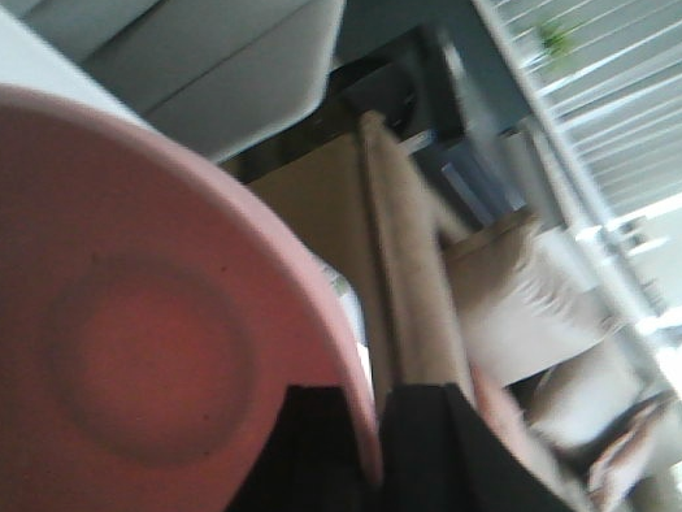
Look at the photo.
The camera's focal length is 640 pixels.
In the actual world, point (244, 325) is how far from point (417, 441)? roughly 7.4cm
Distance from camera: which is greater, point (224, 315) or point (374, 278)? Probably point (374, 278).
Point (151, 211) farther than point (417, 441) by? That's about 4.9cm.
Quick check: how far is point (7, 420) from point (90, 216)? Close to 6.1cm.
